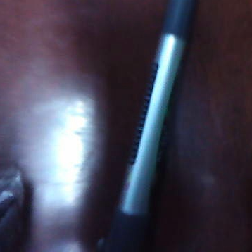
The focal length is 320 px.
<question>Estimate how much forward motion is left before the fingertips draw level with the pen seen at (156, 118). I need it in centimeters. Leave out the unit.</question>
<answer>1.8</answer>
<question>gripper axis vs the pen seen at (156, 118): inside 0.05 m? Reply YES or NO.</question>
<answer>YES</answer>
